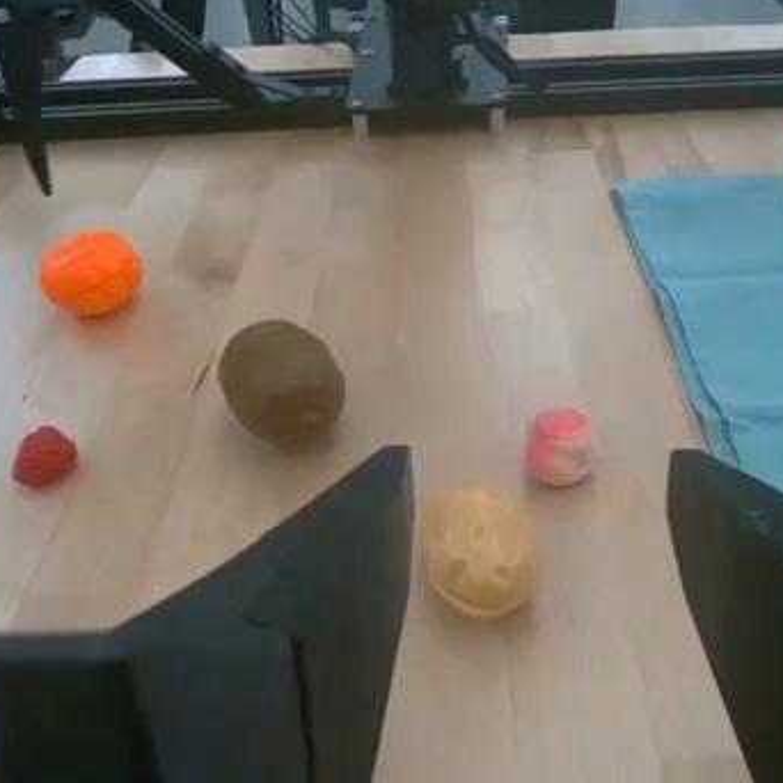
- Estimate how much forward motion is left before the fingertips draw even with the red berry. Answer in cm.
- Around 19.6 cm to go.
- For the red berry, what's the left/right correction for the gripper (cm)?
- 20.1 cm to the left, more or less.
